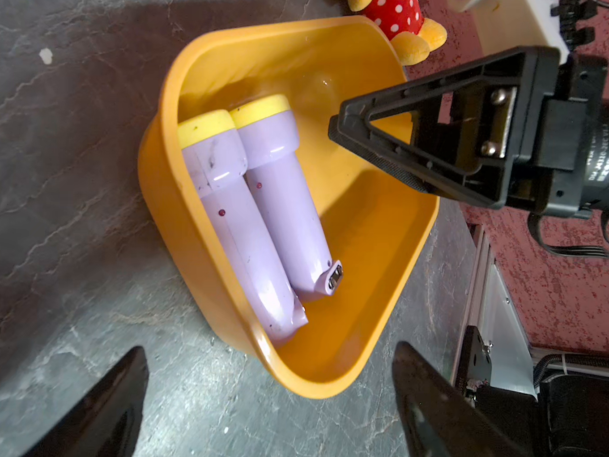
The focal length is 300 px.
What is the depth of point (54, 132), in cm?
13.9
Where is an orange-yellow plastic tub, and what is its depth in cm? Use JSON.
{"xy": [370, 243], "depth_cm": 23.0}
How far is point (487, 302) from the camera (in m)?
0.490
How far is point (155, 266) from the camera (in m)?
0.157
